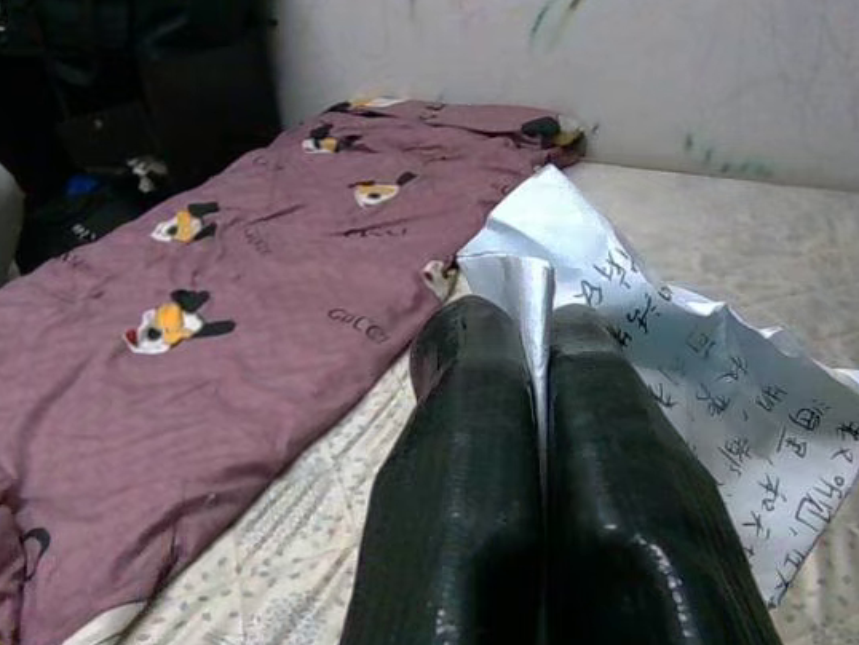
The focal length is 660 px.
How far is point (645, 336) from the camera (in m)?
0.11
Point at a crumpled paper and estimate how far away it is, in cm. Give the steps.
Location: (709, 356)
Edge pixels: (530, 178), (838, 506)
Size in the image = √((838 - 530)² + (506 - 178)²) = 450 px
Physical size ≈ 7.4 cm
Distance from the camera = focal length · physical size / size in the image = 660 · 7.4 / 450 = 10.9 cm
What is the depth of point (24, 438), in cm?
64.9
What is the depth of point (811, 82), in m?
1.12
